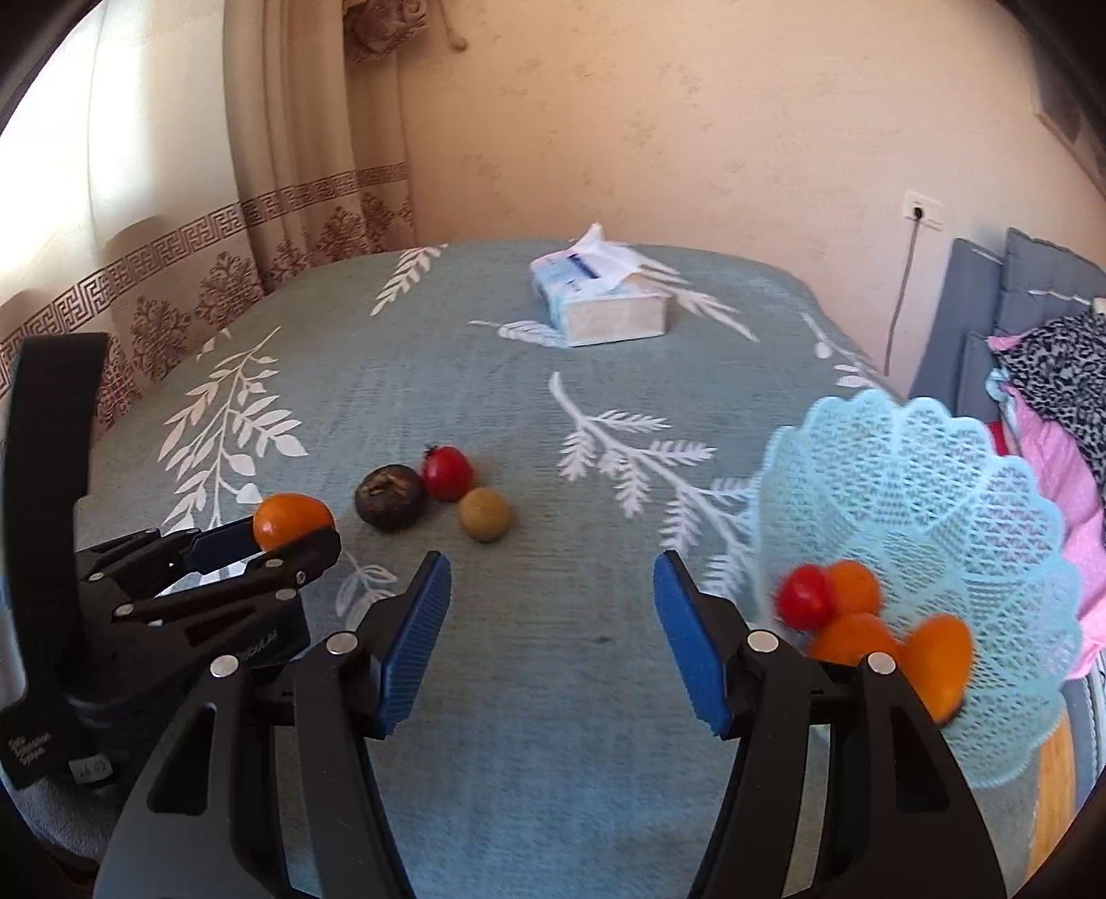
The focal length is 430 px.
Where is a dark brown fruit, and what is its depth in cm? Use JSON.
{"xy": [389, 501], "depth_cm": 21.1}
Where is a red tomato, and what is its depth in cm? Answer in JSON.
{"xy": [804, 600], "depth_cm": 13.4}
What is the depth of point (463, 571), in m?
0.200
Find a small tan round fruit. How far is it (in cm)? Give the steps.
Pixel: (485, 513)
Endpoints: (464, 495), (503, 534)
Apparent size = sqrt((503 - 464)^2 + (534 - 495)^2) = 55 px
Real size: about 2.7 cm
Depth = focal length * real size / apparent size = 430 * 2.7 / 55 = 21.1 cm
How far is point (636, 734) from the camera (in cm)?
13.8
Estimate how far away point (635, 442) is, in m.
0.262
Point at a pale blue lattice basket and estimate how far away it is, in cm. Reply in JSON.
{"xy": [907, 491], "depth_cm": 18.9}
